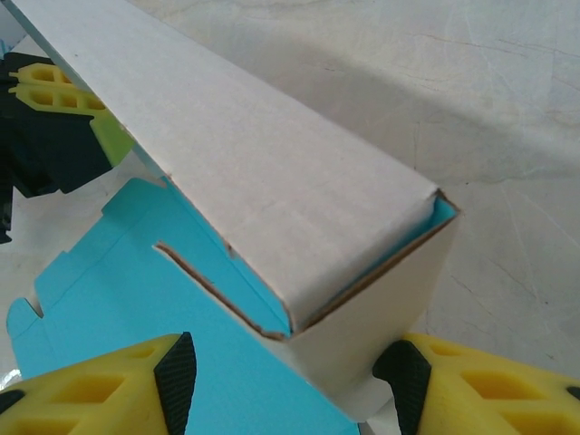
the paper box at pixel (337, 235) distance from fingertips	48 millimetres.
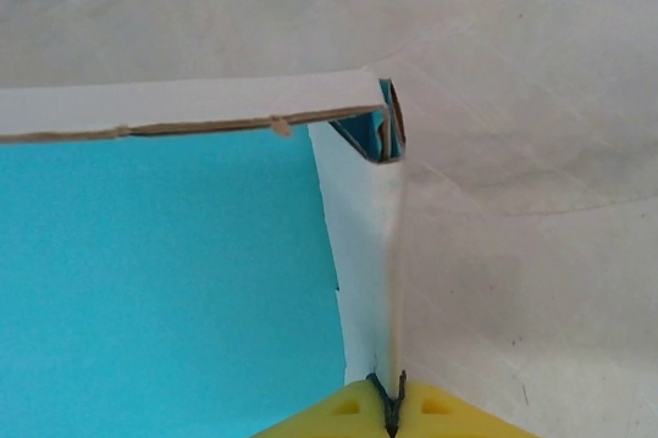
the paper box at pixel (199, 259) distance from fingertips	93 millimetres.
